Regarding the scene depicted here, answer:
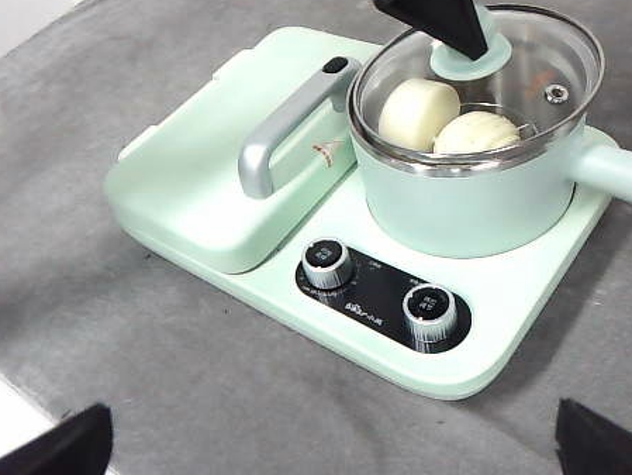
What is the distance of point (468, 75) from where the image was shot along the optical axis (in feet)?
1.268

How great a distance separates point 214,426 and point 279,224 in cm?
15.5

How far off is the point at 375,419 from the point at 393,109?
0.216 meters

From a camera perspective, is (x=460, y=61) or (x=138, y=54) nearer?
(x=460, y=61)

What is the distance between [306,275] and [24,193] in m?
0.397

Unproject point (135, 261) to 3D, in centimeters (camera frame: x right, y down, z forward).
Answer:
(-16.6, 2.2, 59.0)

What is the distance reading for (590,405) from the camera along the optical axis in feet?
1.332

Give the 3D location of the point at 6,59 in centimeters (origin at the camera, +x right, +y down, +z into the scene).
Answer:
(-42.8, -24.5, 91.0)

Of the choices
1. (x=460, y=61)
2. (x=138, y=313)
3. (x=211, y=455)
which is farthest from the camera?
(x=138, y=313)

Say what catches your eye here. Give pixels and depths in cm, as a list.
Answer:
- smooth cream bun [418,112]: 44.3 cm
- white ridged bun [477,133]: 42.1 cm

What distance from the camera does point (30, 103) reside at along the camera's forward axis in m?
0.817

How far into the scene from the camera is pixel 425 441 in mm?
413

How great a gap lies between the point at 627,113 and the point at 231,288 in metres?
0.388

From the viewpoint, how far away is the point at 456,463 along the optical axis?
1.311 ft

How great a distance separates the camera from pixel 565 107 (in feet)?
1.300

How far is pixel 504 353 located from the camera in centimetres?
38.8

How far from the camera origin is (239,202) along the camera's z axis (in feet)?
1.573

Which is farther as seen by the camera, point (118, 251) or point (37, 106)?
point (37, 106)
